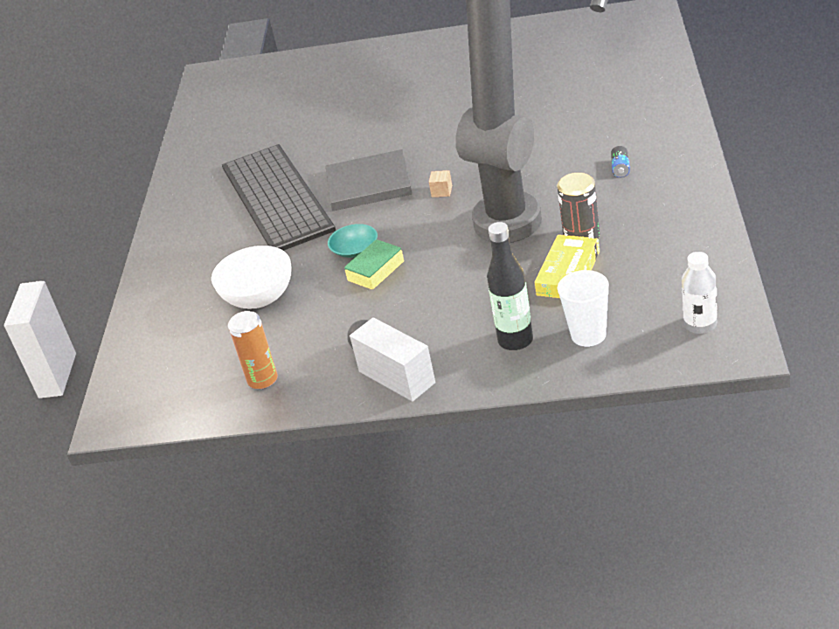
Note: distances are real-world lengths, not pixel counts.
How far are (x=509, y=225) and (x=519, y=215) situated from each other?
3.4 centimetres

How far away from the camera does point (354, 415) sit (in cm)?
213.9

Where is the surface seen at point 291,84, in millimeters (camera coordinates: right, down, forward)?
(-293, -527, 3026)

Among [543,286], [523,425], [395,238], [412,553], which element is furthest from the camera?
[523,425]

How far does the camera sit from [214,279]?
239.4 centimetres

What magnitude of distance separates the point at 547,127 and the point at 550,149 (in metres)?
0.086

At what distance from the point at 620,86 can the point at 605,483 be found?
928mm

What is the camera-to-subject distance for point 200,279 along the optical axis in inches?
98.37

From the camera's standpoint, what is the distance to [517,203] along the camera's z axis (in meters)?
2.410

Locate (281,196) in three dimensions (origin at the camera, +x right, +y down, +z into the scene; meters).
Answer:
(-0.275, -0.236, 2.642)

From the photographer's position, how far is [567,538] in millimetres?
2986

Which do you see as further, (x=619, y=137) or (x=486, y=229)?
(x=619, y=137)

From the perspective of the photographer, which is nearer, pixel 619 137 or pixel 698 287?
pixel 698 287

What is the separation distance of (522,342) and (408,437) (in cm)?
118.0

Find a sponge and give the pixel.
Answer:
[374,264]

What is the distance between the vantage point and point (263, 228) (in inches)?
101.16

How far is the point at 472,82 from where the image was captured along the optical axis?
2.285 meters

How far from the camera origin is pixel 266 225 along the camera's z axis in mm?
2569
